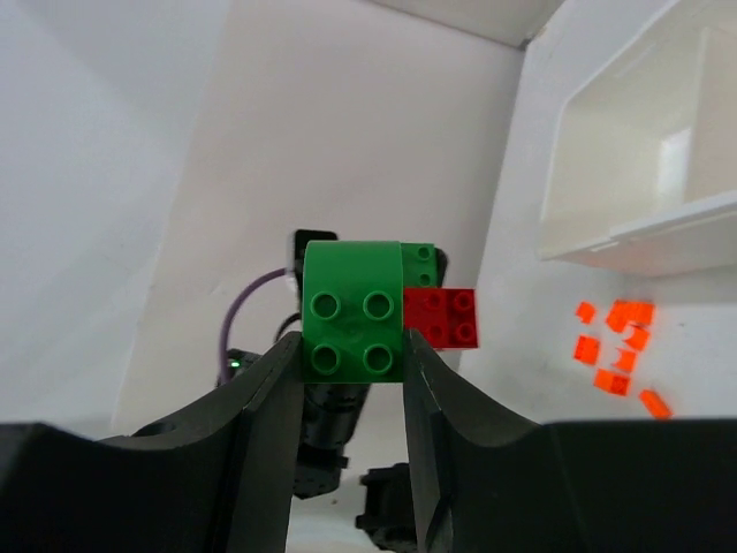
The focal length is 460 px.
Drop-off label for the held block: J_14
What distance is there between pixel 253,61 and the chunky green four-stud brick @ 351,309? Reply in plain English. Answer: Somewhere around 818 mm.
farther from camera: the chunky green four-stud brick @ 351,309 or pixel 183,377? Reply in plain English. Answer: That's pixel 183,377.
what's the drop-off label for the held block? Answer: J_14
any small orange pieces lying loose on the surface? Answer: Yes, near the white bin
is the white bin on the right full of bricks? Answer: No, the part of the bin that's in view looks empty.
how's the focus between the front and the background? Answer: The block in the jaws is fairly sharp, while the background is soft and a bit blurry.
